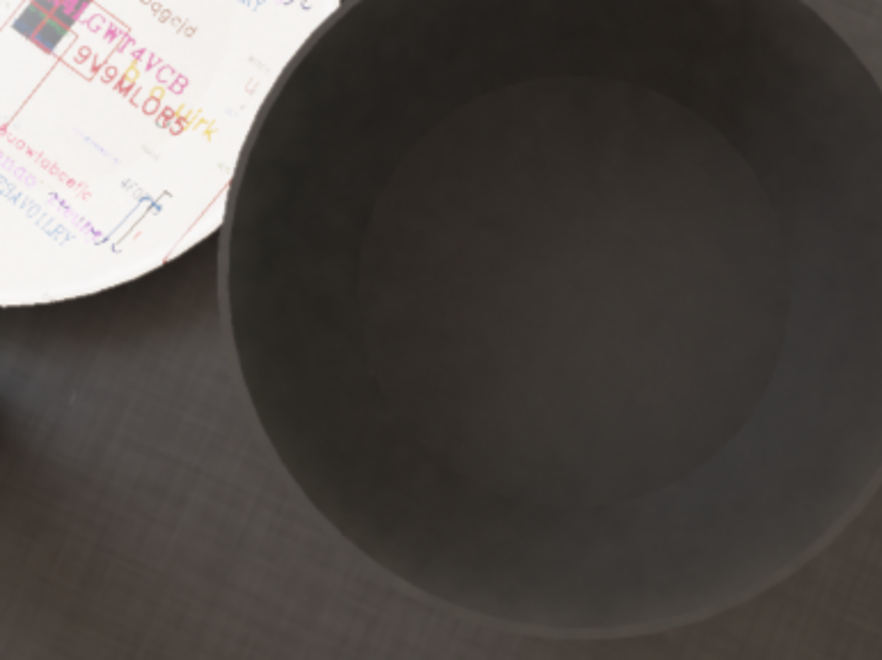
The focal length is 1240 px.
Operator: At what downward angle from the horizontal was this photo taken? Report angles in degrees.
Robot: 85°
